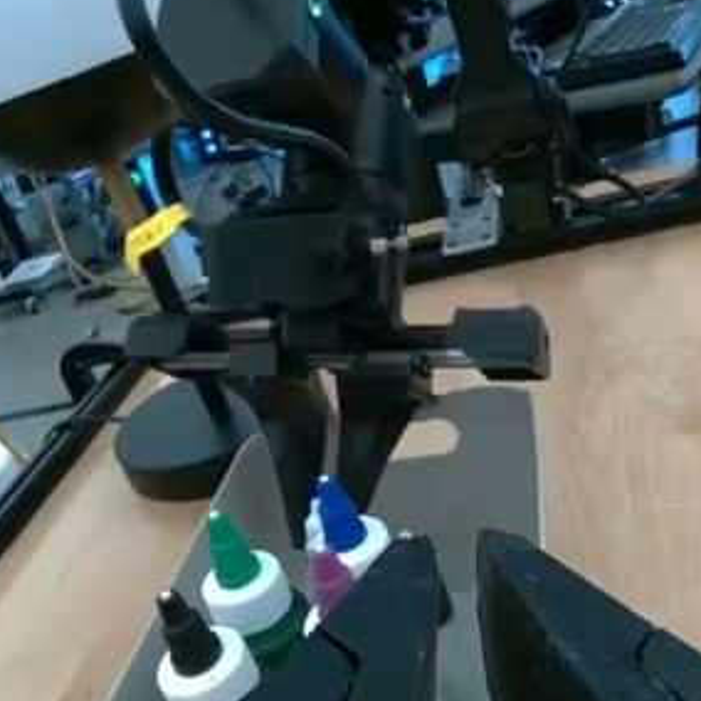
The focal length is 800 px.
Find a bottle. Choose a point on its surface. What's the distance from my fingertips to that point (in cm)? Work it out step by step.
Where the fingertips would meet: pixel (448, 554), depth ≈ 11.0 cm
Bottle: pixel (206, 675), depth ≈ 23.2 cm
Ahead = object depth − fingertip depth = 23.2 − 11.0 = 12.2 cm
Right of the fingertips ≈ -5.9 cm
Down from the fingertips ≈ 5.7 cm
Straight-line distance = √(ahead² + right² + down²) = √(12.2² + (-5.9)² + 5.7²) = 14.7 cm
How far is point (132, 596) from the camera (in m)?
0.447
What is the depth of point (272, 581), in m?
0.261
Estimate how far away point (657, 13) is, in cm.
104.9
